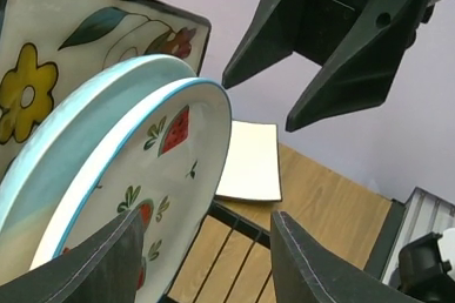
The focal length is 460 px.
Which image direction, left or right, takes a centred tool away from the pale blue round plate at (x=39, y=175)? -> right
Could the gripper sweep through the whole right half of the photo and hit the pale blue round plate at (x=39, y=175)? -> no
